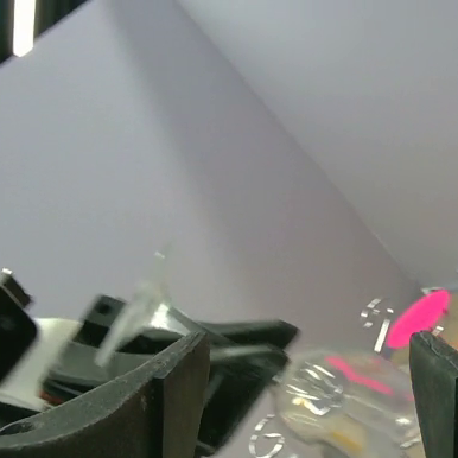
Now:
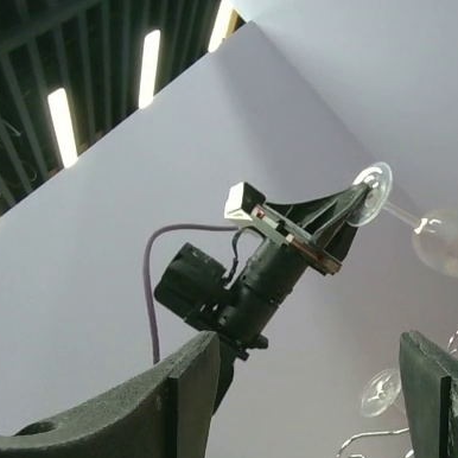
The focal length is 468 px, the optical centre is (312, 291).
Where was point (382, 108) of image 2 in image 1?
[292, 72]
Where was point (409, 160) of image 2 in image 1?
[320, 128]
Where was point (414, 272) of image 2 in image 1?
[325, 242]
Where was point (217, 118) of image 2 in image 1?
[111, 72]
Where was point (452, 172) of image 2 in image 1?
[362, 142]
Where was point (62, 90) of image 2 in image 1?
out of view
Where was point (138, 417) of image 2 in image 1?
on the gripper
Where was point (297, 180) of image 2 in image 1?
[203, 146]
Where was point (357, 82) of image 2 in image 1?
[266, 43]
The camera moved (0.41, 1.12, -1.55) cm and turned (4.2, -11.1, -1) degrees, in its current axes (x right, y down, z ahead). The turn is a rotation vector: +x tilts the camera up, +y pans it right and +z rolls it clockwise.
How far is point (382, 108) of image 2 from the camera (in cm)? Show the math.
In image 1: (292, 72)
Lens distortion: small
Corrected for the turn = (292, 72) rotated by (-4.2, 11.1, 1) degrees = (386, 111)
Shift in x = 386 − 382 = 4 px, too small to triangulate
Estimated depth ≈ 91.9 cm
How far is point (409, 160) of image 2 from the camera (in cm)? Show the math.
In image 1: (320, 128)
Lens distortion: small
Corrected for the turn = (320, 128) rotated by (-4.2, 11.1, 1) degrees = (414, 163)
Shift in x = 414 − 409 = 5 px, too small to triangulate
Estimated depth ≈ 97.1 cm
